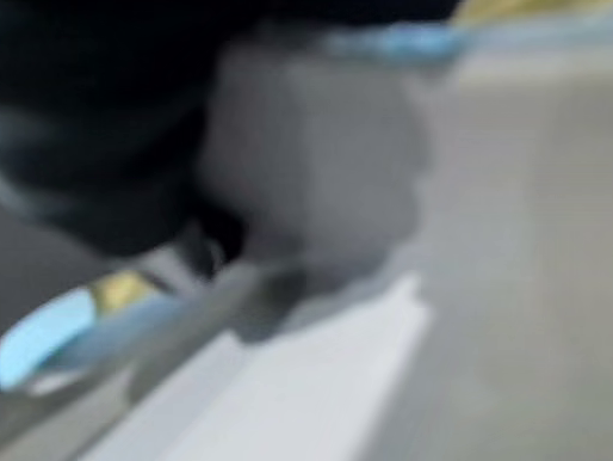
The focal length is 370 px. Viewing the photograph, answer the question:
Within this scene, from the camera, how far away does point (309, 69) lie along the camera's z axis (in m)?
0.077

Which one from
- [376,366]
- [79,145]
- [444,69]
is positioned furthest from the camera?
[376,366]

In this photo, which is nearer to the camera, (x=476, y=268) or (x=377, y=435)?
(x=476, y=268)

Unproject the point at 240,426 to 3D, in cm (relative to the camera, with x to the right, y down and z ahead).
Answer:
(-1.9, 5.6, 10.7)

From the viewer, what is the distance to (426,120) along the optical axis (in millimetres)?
47

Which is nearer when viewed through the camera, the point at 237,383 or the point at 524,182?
the point at 524,182

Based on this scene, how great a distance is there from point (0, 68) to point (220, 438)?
102 millimetres

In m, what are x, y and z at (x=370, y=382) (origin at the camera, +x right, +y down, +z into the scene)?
(0.015, 0.036, 0.090)

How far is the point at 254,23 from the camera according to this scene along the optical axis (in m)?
0.079

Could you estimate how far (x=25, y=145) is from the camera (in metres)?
0.066

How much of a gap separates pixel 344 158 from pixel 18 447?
0.482 ft

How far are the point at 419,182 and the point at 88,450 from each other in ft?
0.416

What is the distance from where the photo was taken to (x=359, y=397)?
97 mm

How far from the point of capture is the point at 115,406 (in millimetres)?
125

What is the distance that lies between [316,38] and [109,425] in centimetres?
13.0

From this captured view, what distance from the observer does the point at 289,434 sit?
10.3cm

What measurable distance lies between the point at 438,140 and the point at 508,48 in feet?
0.053

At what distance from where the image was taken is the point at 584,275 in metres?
0.045

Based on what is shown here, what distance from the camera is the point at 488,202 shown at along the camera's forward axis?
48 mm

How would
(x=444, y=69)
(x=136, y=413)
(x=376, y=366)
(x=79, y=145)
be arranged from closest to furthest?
(x=444, y=69) → (x=79, y=145) → (x=376, y=366) → (x=136, y=413)

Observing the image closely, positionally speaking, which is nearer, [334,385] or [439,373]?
[439,373]

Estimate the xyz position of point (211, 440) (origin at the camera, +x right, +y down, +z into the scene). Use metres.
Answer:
(-0.027, 0.060, 0.108)
